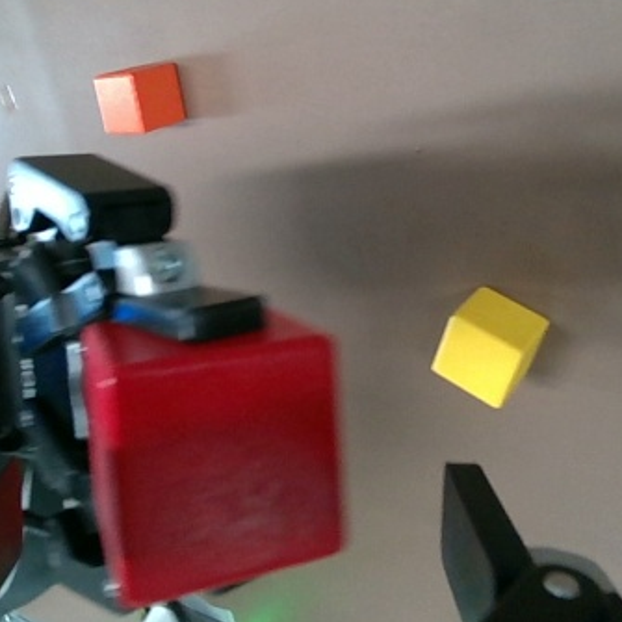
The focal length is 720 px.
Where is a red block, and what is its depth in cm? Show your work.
Location: (214, 444)
Opposite edges: (207, 344), (224, 583)
Size in the image = √((224 - 207)² + (583 - 344)²) = 240 px
Actual size ≈ 5.7 cm
Depth = focal length · actual size / size in the image = 720 · 5.7 / 240 = 17.1 cm
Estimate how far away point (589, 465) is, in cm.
48.8
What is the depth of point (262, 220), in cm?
60.5
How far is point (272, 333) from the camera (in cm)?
18.0
